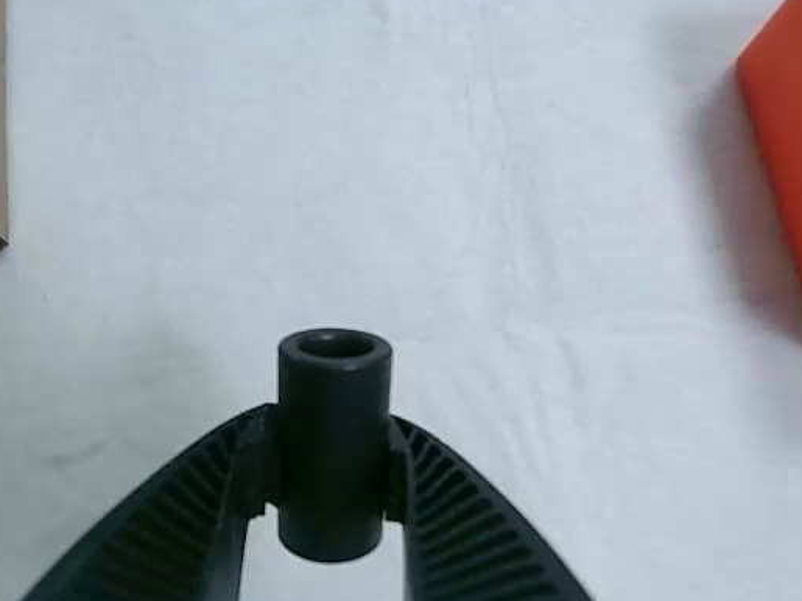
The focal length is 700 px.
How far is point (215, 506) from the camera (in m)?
0.105
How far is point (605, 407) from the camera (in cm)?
19.7
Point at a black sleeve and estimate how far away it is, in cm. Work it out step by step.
Location: (332, 425)
Edge pixels: (329, 562), (338, 329)
Size in the image = sqrt((338 - 329)^2 + (562 - 329)^2) = 233 px
Real size ≈ 4.4 cm
Distance = focal length * real size / size in the image = 700 * 4.4 / 233 = 13.2 cm
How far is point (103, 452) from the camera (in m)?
0.198
